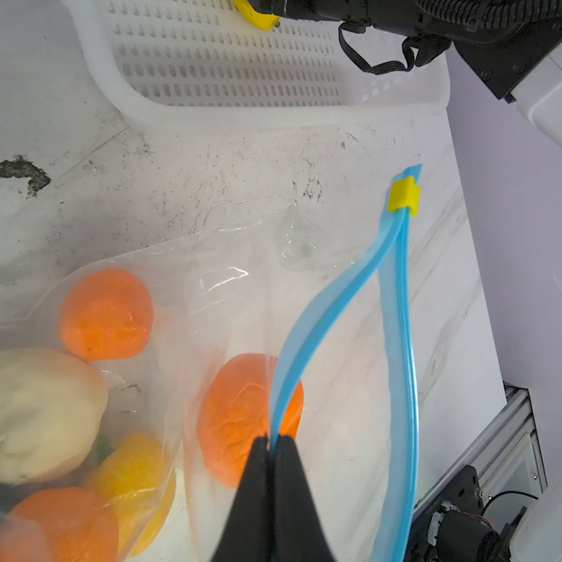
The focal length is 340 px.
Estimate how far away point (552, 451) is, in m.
0.612
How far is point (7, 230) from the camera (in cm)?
23.1
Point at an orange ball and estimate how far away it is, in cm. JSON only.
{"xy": [108, 308], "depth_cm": 20.8}
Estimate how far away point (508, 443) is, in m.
0.569
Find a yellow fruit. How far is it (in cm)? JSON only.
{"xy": [128, 481], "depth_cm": 20.2}
